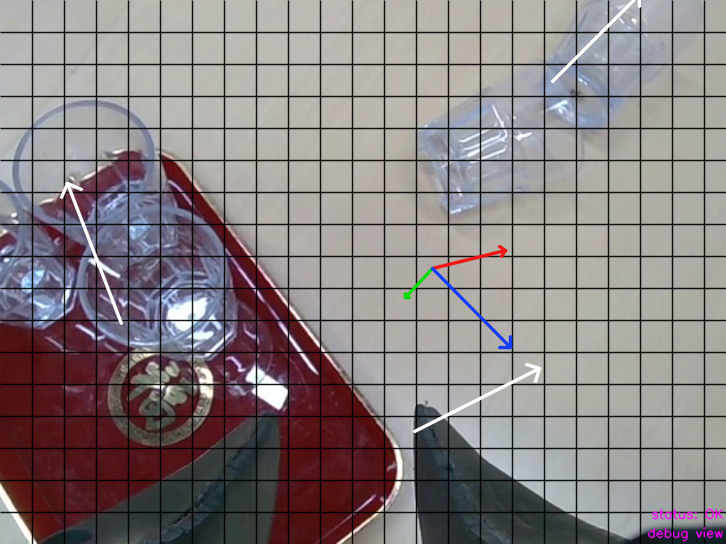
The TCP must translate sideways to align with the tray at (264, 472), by 16 millimetres to the left.
